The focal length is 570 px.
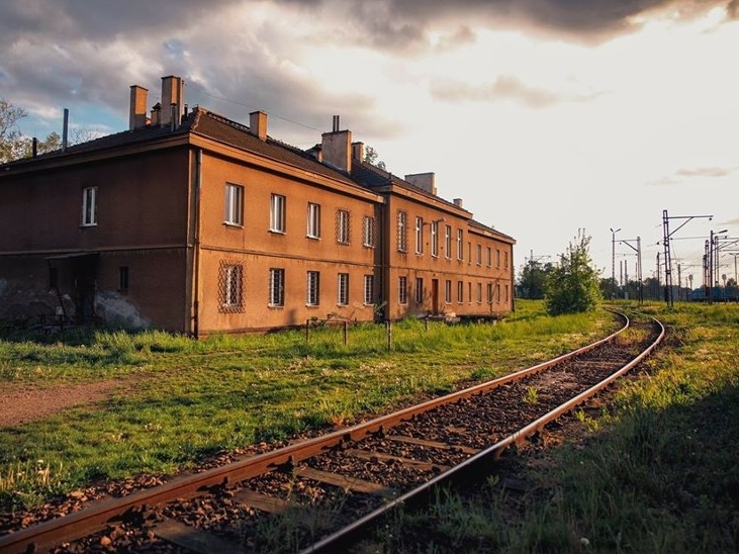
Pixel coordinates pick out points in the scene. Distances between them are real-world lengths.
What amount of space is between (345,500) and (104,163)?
18.9 meters

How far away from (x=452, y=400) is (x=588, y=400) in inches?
88.7

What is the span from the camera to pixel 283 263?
21.8m

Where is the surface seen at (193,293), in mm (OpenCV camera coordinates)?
(-5483, 519, 17734)

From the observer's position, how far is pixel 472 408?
8.35 metres

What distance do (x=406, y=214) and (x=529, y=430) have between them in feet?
78.9

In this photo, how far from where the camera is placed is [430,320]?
28.9m

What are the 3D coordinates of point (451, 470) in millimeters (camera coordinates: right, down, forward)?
(721, 1703, 4998)

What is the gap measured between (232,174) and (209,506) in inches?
646

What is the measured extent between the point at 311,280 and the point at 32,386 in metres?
14.3

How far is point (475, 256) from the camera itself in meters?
41.7

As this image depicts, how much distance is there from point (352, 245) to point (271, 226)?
220 inches

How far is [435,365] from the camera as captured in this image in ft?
43.2

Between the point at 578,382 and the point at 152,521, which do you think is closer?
the point at 152,521

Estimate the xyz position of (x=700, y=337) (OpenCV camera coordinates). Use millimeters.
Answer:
(12280, 2233, 21076)

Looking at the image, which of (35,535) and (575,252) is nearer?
(35,535)

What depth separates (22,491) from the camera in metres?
4.75

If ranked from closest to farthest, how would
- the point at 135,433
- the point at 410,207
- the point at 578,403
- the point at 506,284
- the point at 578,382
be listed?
1. the point at 135,433
2. the point at 578,403
3. the point at 578,382
4. the point at 410,207
5. the point at 506,284

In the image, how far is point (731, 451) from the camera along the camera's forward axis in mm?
5713

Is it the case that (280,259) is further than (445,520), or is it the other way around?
(280,259)

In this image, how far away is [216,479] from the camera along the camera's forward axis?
4.91 m

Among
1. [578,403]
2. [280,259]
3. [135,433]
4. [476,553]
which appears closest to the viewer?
[476,553]

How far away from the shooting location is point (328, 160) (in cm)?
3054
